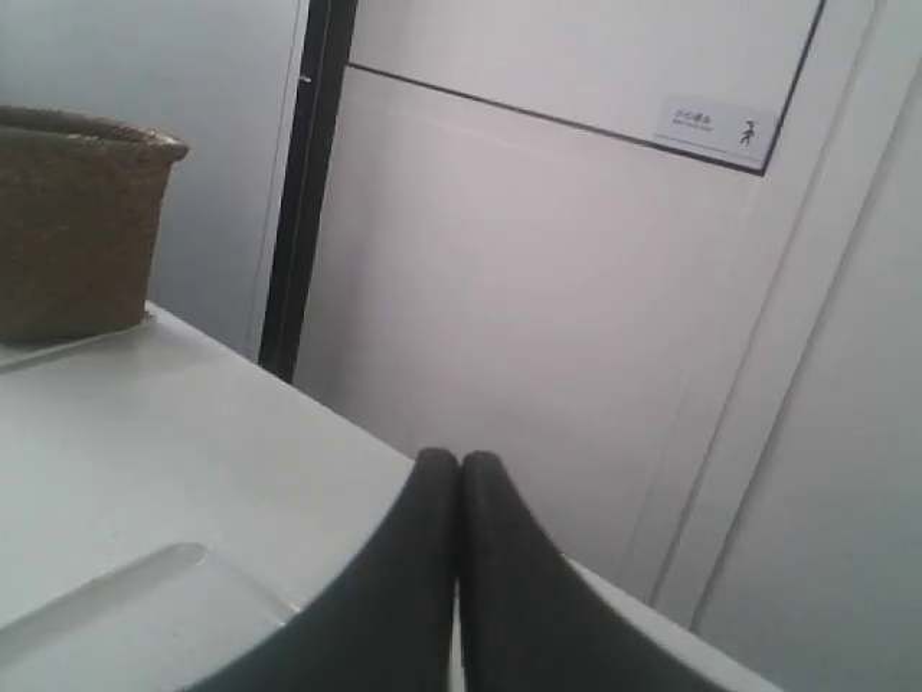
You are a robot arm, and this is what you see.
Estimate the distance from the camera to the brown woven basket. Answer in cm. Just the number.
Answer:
76.9
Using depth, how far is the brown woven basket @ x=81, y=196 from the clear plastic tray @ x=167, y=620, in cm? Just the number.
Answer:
47.8
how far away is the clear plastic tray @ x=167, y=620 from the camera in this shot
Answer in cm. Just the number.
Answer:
49.9
